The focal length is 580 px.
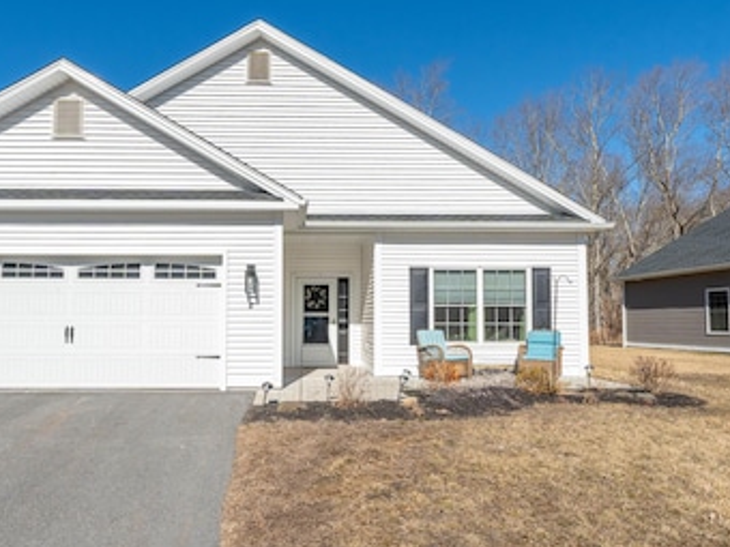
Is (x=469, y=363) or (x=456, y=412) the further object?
(x=469, y=363)

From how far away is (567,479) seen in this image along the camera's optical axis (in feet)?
17.0

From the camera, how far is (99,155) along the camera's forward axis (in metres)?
9.16

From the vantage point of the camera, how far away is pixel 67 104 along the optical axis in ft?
30.0

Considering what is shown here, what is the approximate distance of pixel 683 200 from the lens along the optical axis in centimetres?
3122

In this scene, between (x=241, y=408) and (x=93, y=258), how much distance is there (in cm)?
354

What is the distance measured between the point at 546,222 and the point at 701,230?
1455 cm

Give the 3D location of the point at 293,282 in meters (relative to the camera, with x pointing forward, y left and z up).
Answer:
(12.26, 1.60, -0.19)

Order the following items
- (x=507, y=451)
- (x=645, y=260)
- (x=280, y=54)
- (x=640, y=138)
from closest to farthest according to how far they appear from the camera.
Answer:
(x=507, y=451), (x=280, y=54), (x=645, y=260), (x=640, y=138)

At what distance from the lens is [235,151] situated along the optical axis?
12.1 m

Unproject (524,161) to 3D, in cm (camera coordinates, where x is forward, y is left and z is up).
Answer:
(3307, -849, 604)

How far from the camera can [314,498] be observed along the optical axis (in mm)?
4472

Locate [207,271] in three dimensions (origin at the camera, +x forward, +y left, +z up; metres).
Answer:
(9.14, 2.60, 0.03)

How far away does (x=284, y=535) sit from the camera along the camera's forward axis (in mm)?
3817

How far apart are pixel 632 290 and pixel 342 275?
15.6 meters

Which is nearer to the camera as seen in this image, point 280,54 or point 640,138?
point 280,54

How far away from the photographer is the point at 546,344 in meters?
10.3

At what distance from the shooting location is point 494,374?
10831 mm

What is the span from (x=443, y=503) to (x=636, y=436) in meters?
3.37

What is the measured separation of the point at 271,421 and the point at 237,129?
287 inches

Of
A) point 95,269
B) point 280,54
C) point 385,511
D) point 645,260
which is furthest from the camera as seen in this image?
point 645,260

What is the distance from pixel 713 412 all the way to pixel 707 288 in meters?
13.4

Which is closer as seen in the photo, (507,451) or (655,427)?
(507,451)
